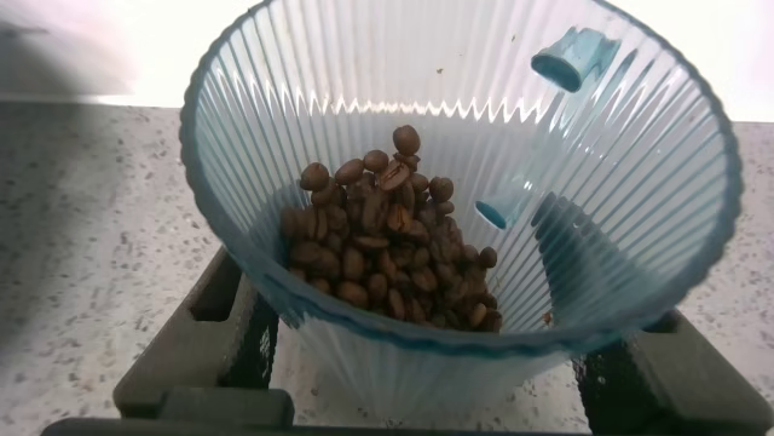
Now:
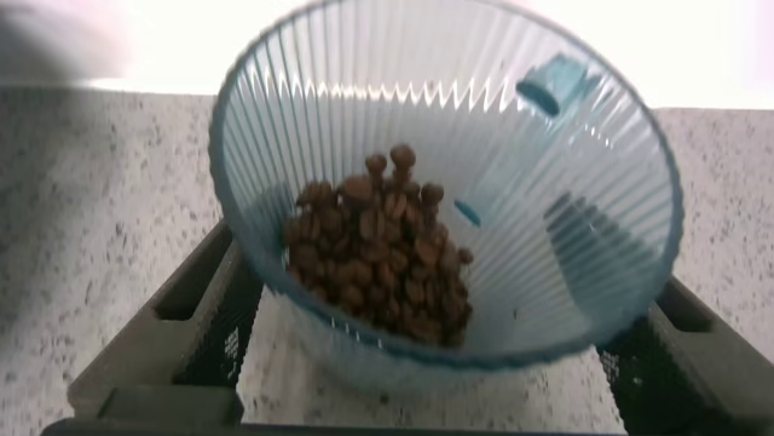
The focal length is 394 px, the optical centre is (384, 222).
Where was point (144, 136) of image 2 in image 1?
[149, 148]
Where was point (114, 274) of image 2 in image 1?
[119, 280]
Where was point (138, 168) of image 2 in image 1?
[143, 180]
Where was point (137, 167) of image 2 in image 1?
[142, 179]
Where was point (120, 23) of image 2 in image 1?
[128, 42]
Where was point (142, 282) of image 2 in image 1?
[145, 288]
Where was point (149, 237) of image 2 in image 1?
[153, 245]
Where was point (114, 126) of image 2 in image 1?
[121, 139]
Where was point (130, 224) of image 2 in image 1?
[135, 232]
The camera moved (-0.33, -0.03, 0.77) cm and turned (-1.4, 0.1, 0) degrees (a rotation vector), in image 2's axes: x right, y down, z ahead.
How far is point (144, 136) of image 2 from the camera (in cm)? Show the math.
In image 1: (149, 148)
Lens distortion: small
Corrected for the turn = (149, 148) rotated by (1.4, -0.1, 0) degrees = (147, 138)
Disparity in x = 147 - 144 = 3 px, too small to triangulate
Depth ≈ 19.0 cm
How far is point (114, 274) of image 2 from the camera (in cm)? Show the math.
In image 1: (119, 280)
Lens distortion: small
Corrected for the turn = (119, 280) rotated by (1.4, -0.1, 0) degrees = (119, 270)
Disparity in x = 119 - 114 = 5 px, too small to triangulate
Depth ≈ 15.6 cm
